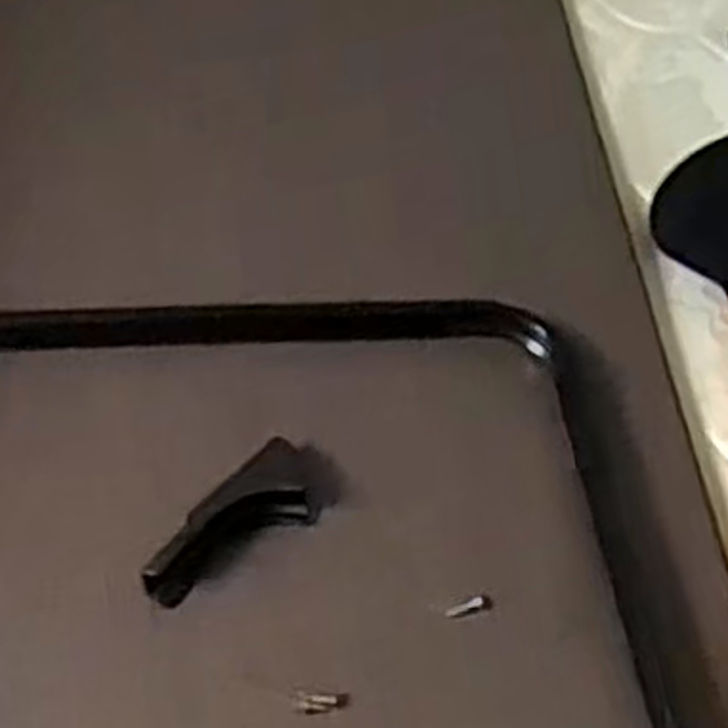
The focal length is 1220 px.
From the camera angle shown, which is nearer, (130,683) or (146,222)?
(130,683)

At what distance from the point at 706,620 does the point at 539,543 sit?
0.230 feet

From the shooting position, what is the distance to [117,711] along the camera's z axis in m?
0.439

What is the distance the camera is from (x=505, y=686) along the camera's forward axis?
467 millimetres

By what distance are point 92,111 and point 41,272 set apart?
12.0 cm

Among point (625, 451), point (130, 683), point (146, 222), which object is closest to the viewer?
point (130, 683)

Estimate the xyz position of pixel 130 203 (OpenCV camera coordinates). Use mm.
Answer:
(-117, -81, 610)

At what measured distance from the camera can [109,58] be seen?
2.237ft

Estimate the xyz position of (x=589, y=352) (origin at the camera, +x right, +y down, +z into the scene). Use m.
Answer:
(0.103, -0.005, 0.568)

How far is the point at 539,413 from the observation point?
53.5cm

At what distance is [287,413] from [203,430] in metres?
0.037

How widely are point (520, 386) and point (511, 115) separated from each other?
0.190 metres

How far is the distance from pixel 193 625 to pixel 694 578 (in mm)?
204

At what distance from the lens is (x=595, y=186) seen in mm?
643

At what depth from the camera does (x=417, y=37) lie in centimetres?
70.3

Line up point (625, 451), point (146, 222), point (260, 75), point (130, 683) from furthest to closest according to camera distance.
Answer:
point (260, 75) → point (146, 222) → point (625, 451) → point (130, 683)

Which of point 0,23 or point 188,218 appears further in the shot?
point 0,23

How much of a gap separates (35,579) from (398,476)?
0.503 feet

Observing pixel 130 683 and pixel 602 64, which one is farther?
pixel 602 64

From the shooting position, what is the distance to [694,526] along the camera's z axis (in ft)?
1.711

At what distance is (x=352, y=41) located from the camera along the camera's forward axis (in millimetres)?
700

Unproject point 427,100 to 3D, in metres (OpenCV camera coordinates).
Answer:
(0.034, -0.143, 0.672)

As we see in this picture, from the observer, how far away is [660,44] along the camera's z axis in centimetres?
72.6
